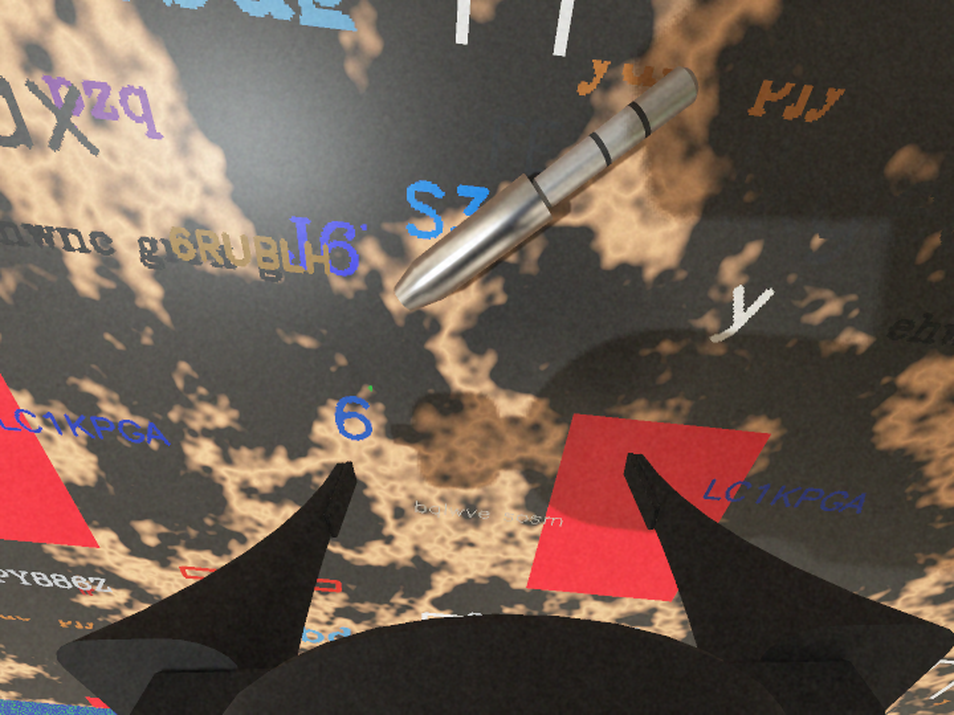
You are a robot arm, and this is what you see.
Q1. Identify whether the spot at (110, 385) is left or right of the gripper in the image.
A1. left

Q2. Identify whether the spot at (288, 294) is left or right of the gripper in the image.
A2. left

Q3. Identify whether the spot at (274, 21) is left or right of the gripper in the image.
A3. left

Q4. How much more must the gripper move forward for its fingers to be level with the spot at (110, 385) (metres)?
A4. 0.018

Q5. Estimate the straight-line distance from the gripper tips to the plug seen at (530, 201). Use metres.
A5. 0.061

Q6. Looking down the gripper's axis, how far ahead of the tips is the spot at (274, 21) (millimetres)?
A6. 16

